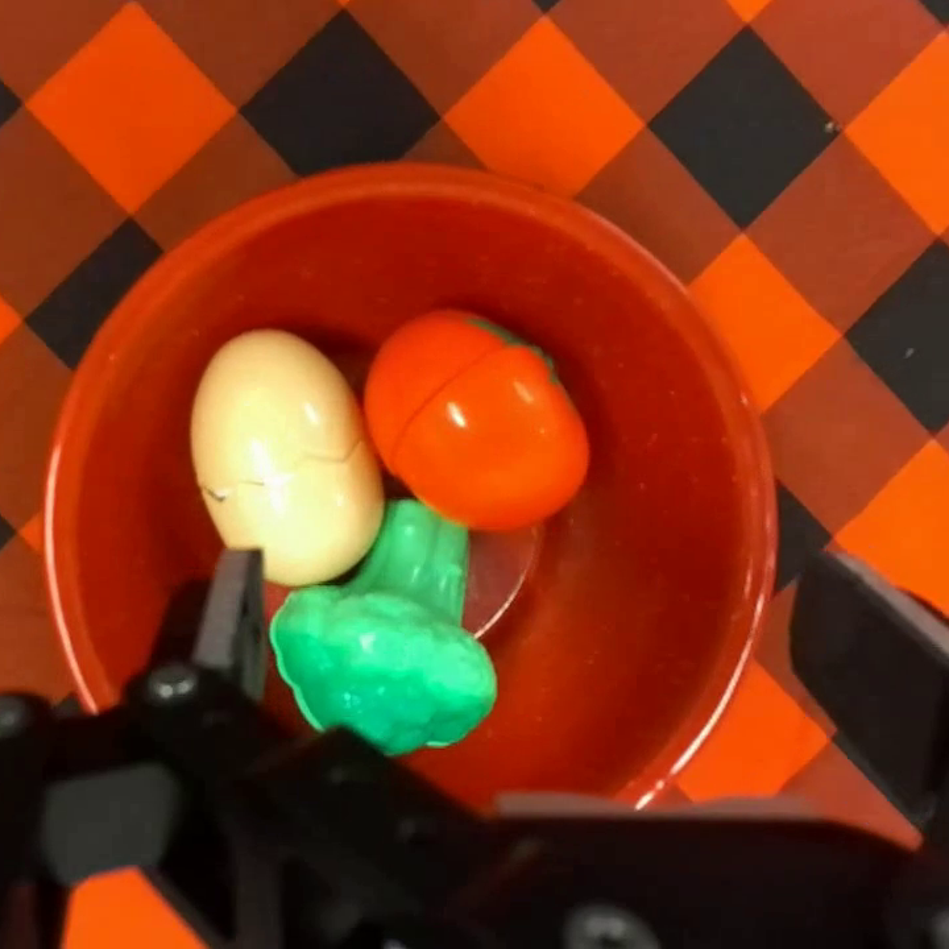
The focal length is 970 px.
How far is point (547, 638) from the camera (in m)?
0.262
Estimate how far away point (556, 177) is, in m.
0.271
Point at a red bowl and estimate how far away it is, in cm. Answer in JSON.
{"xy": [637, 526], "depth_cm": 24.6}
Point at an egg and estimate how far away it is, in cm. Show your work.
Position in the image: (287, 455)
Endpoints: (238, 336), (326, 582)
Apparent size = sqrt((326 - 238)**2 + (582 - 336)**2) = 261 px
Physical size ~ 6.4 cm
Depth = focal length * physical size / apparent size = 970 * 6.4 / 261 = 23.8 cm
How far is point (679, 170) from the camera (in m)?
0.273
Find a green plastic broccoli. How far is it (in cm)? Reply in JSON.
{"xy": [384, 664], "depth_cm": 21.4}
